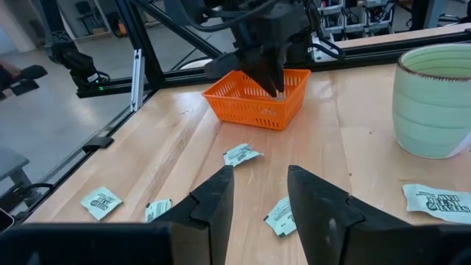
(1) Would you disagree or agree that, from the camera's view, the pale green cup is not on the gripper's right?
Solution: disagree
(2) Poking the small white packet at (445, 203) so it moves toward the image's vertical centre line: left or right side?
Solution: right
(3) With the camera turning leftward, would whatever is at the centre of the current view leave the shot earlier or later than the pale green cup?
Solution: later
